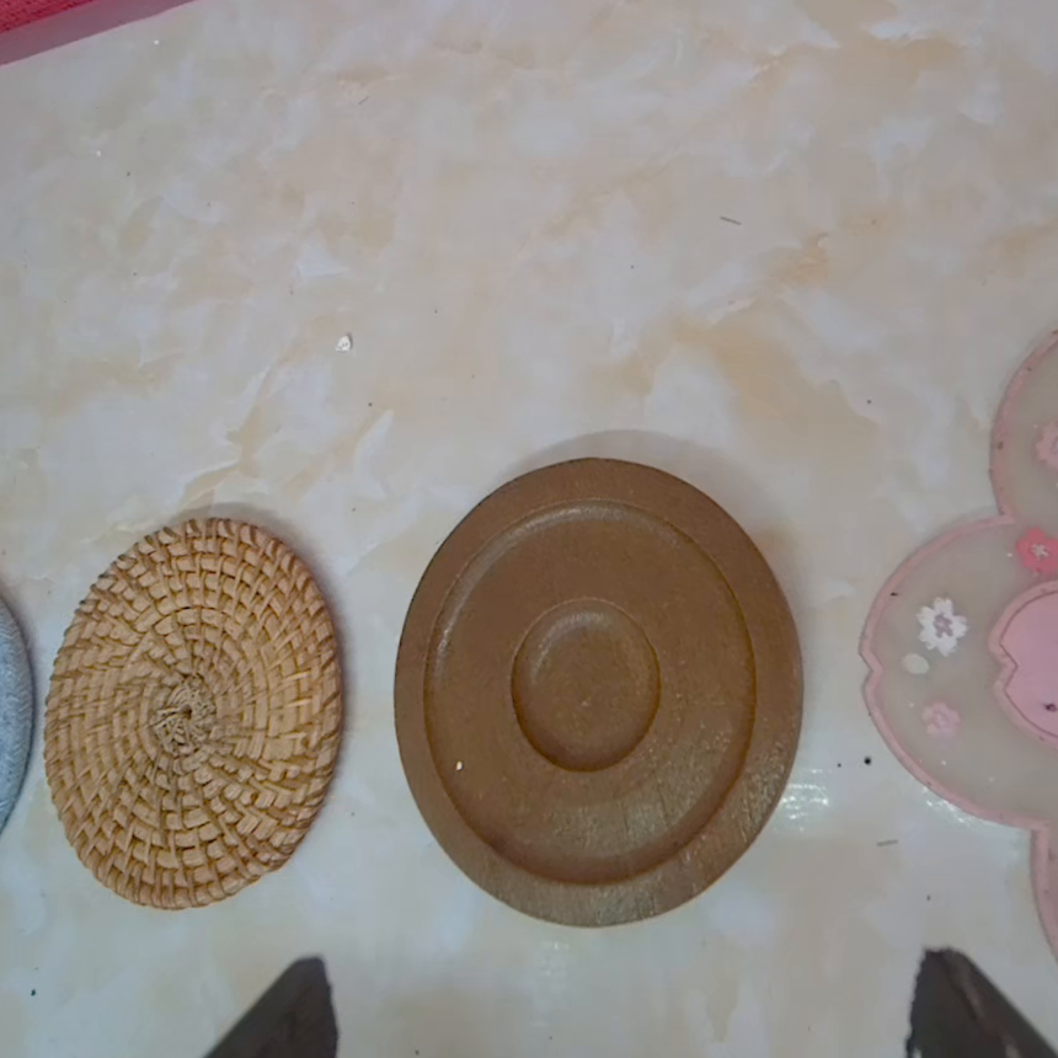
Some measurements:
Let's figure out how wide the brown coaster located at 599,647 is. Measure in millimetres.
108
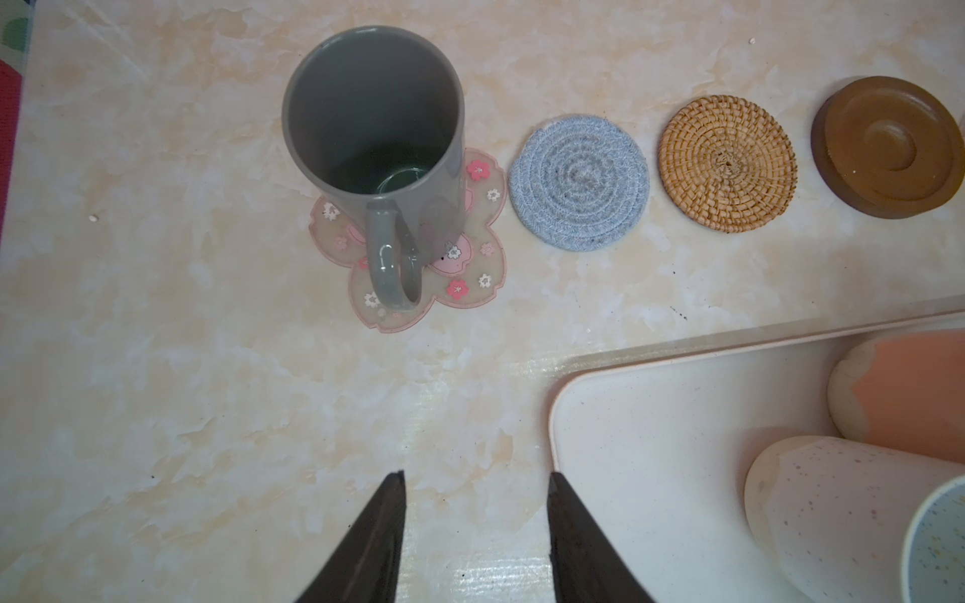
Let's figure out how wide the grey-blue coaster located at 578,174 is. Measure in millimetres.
103
